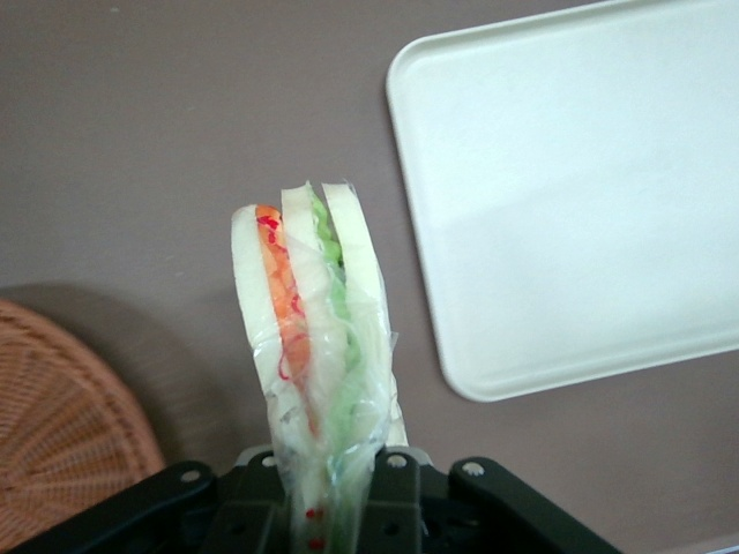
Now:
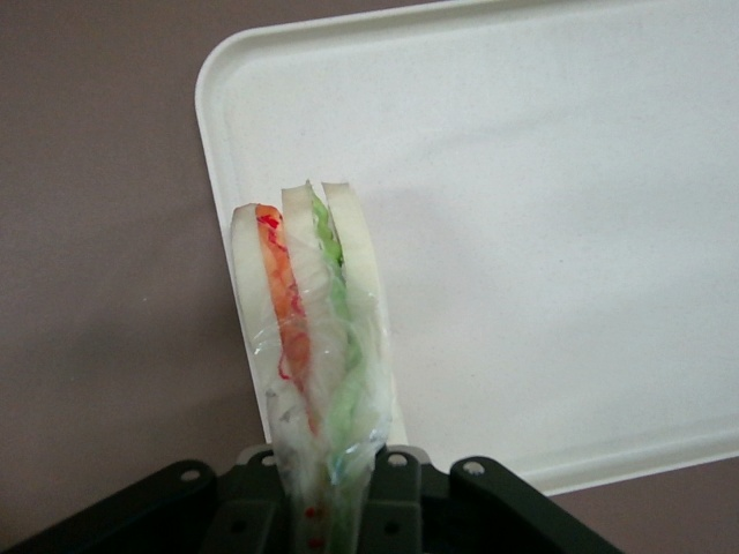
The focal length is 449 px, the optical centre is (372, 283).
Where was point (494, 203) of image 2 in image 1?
[592, 151]
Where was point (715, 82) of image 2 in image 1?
out of view
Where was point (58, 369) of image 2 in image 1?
hidden
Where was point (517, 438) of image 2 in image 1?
[618, 328]
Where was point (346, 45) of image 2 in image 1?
[484, 45]
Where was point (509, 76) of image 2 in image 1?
[599, 61]
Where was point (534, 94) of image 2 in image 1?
[617, 72]
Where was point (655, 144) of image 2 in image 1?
[711, 104]
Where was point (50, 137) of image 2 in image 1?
[285, 116]
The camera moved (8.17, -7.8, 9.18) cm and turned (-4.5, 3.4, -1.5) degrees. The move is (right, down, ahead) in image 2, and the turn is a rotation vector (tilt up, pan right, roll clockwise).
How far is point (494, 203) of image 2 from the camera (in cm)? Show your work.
Match in image 1: (592, 151)
Lens distortion: small
Without the rotation = (592, 151) rotated by (4.5, -3.4, 1.5) degrees = (569, 121)
Parallax in y = 121 − 203 = -82 px
Pixels from centre = 121 − 283 = -162 px
Depth = (focal length × move down − pixels from centre × move ahead) ÷ parallax = (449 × (-7.8) − (-162) × 9.18) ÷ (-82) = (-3502.2 − (-1487.16)) ÷ (-82) = -2015.04 ÷ (-82) = 24.6 cm
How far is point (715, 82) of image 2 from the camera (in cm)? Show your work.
Match in image 1: out of view, so can't triangulate
Depth by eye ≈ 24.5 cm
